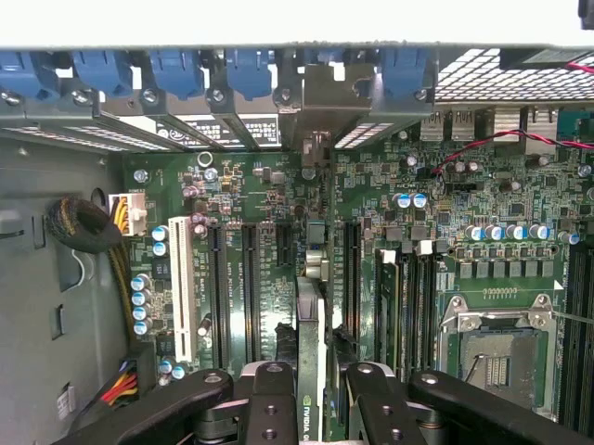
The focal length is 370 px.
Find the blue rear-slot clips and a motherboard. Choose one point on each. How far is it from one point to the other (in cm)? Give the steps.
Blue rear-slot clips: pixel (251, 69), depth ≈ 9.4 cm
Motherboard: pixel (270, 250), depth ≈ 22.4 cm
Difference in the image plane ≈ 5.6 cm
Depth difference = 22.4 - 9.4 = 13.0 cm
Straight-line distance = √(difference in the image plane² + depth difference²) = √(5.6² + 13.0²) = 14.2 cm
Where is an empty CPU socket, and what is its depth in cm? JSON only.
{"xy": [497, 357], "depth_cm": 23.3}
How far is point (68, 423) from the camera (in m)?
0.172
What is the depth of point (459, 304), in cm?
23.0
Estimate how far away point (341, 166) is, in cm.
22.1
